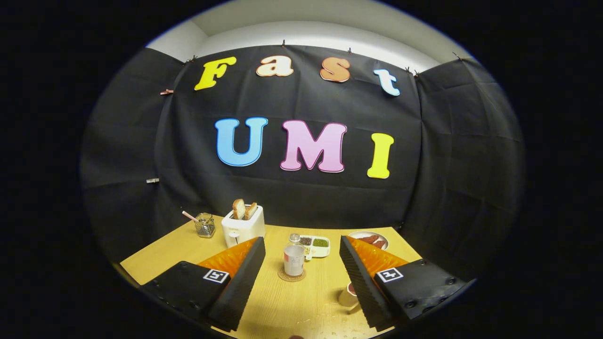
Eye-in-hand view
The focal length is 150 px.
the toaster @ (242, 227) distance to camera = 44 cm.
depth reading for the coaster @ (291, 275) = 38 cm.
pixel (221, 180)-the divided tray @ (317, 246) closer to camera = The divided tray @ (317, 246).
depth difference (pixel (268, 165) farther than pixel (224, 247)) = 29 cm.
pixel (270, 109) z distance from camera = 75 cm.
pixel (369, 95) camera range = 78 cm.
